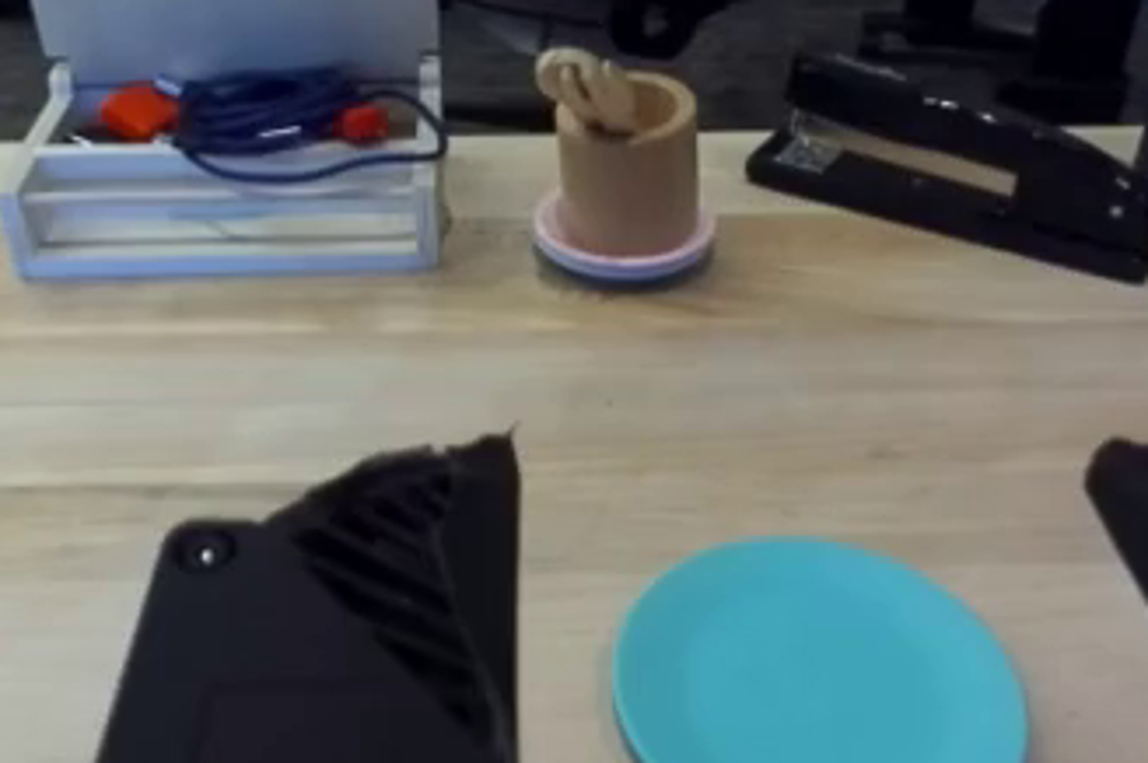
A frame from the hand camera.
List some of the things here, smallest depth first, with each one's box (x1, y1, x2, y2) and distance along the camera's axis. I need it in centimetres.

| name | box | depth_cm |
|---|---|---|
| scissors | [536, 49, 637, 136] | 49.1 |
| wooden cup | [553, 74, 700, 256] | 52.2 |
| pink coaster | [532, 189, 714, 284] | 54.8 |
| dark blue cable | [172, 66, 448, 186] | 57.0 |

